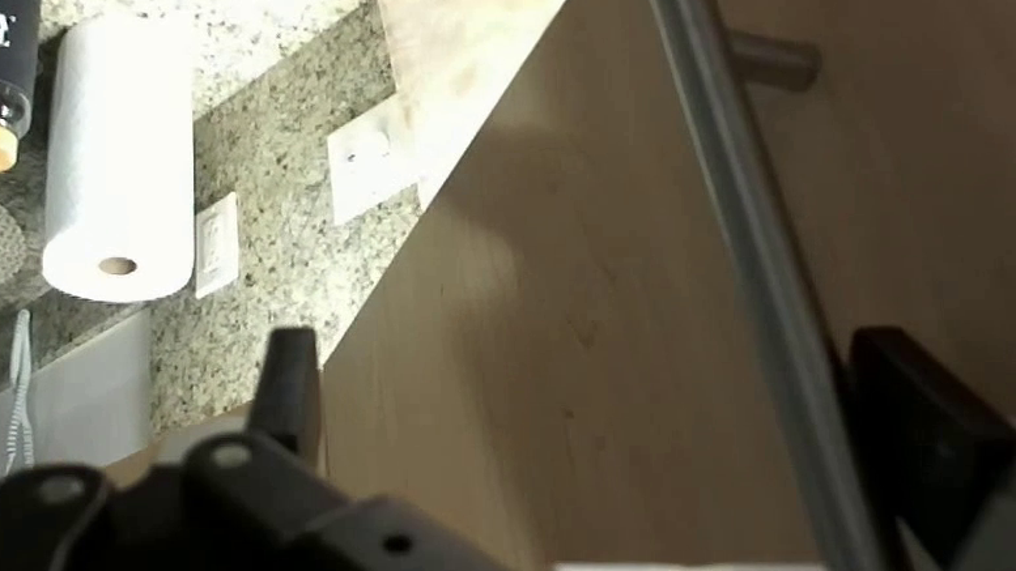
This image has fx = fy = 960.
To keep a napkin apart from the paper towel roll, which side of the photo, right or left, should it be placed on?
Right.
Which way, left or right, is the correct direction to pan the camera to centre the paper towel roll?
Left.
